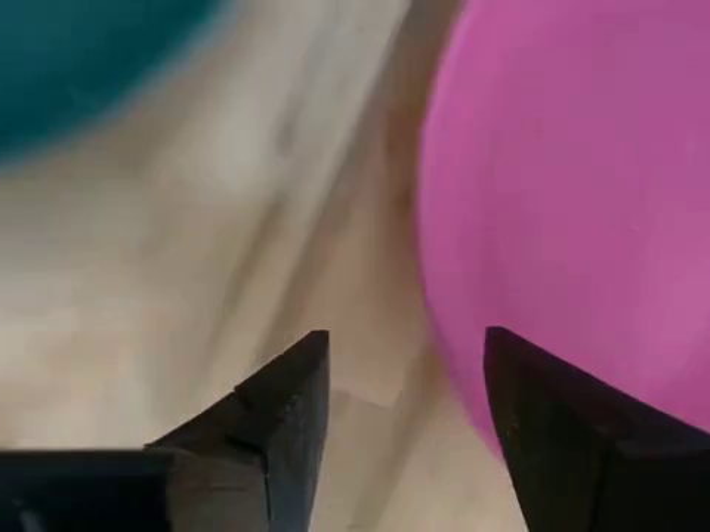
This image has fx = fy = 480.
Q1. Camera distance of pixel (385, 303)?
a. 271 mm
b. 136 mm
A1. b

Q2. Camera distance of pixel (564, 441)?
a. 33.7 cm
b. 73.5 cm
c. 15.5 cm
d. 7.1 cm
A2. d

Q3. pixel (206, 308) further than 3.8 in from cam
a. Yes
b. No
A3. a

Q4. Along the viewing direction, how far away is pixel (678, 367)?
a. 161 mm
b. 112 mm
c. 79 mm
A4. a

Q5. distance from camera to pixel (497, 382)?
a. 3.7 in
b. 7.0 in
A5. a

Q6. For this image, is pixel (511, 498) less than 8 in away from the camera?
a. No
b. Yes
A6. b

